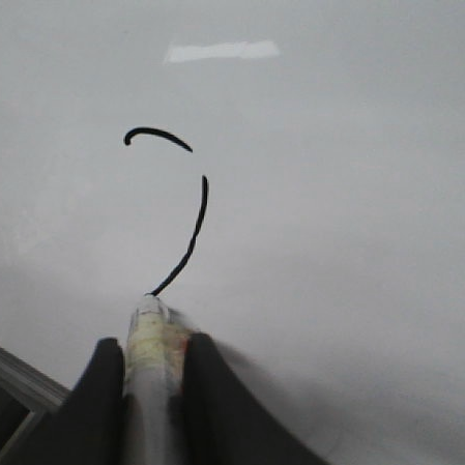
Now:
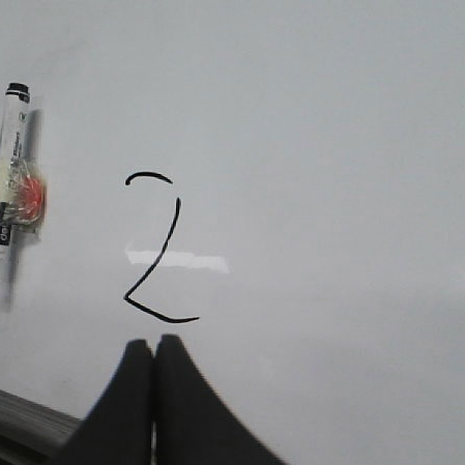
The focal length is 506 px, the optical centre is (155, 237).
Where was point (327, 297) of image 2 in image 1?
[449, 358]
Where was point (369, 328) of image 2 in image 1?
out of view
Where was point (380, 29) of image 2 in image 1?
out of view
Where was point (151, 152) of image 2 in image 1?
[155, 97]
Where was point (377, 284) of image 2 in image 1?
out of view
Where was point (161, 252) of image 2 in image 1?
[186, 250]
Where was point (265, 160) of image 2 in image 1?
[346, 127]
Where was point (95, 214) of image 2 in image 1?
[91, 183]
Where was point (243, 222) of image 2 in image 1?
[309, 226]
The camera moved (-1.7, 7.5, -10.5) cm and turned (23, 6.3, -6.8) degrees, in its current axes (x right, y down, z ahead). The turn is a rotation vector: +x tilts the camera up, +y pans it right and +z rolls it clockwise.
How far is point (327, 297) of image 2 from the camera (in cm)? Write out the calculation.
Same point in image 1: (449, 358)
Lens distortion: small
Corrected for the turn = (449, 358) rotated by (-23, -6.3, 6.8) degrees = (400, 634)
Shift in y = 634 - 297 = 337 px
Pixels from centre = 634 - 237 = 397 px
Depth = (focal length * move down - pixels from centre * move ahead) / shift = (506 * 7.5 - 397 * (-10.5)) / 337 = (3795 - (-4168.5)) / 337 = 7963.5 / 337 = 23.6 cm
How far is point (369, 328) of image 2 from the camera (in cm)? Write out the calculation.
Same point in image 1: out of view, so can't triangulate
Depth by eye ≈ 22.5 cm
